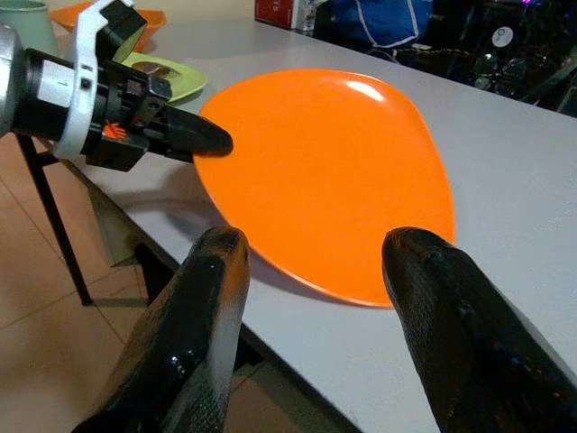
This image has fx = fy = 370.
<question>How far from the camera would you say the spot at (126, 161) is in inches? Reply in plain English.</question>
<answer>The depth of the spot at (126, 161) is 9.3 inches.</answer>
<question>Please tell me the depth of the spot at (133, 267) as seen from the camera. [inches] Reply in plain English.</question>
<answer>The spot at (133, 267) sits 42.9 inches from the camera.</answer>
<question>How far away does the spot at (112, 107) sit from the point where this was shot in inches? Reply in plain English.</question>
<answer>In camera coordinates, the spot at (112, 107) has a depth of 8.4 inches.</answer>
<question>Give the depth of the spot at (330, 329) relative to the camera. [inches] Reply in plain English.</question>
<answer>From the lens, the spot at (330, 329) is about 9.0 inches away.</answer>
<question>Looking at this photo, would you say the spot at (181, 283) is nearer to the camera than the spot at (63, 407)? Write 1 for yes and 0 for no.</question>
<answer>1</answer>
